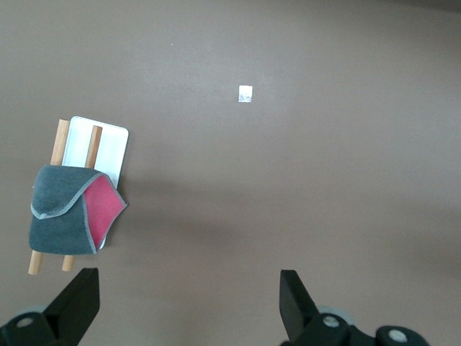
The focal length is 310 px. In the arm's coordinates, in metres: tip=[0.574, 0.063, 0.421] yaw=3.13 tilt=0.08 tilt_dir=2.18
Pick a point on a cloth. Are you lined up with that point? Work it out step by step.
Cloth: at (66, 211)
Going straight down, the gripper lands at: (194, 158)
Offset right in the picture ≈ -0.189 m
Offset up in the picture ≈ -0.054 m
Picture right, in the arm's axes = (cos(yaw), sin(yaw)) = (cos(3.13), sin(3.13)) = (-1.000, 0.012)
Picture up, in the arm's axes = (-sin(yaw), cos(yaw)) = (-0.012, -1.000)
Move = offset right × picture right + offset up × picture up = -0.189 × (-1.000, 0.012) + (-0.054) × (-0.012, -1.000) = (0.190, 0.052) m
Target = tip + move = (0.574, 0.063) + (0.190, 0.052) = (0.764, 0.115) m
Distance to move = √(0.190² + 0.052²) = 0.197 m
Lined up (within 0.02 m)? 0.197 ≥ 0.02, so no
